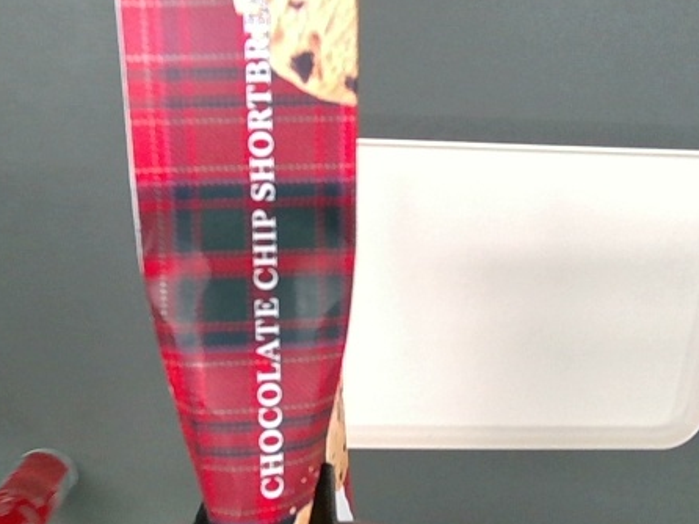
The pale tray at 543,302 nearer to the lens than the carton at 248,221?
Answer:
No
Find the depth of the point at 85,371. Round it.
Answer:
51 cm
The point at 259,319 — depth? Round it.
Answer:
10 cm
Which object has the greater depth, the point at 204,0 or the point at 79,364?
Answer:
The point at 79,364
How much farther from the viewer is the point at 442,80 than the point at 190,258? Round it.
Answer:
38 cm
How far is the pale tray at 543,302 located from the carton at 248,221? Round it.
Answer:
47 cm
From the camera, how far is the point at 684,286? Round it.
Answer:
54 cm
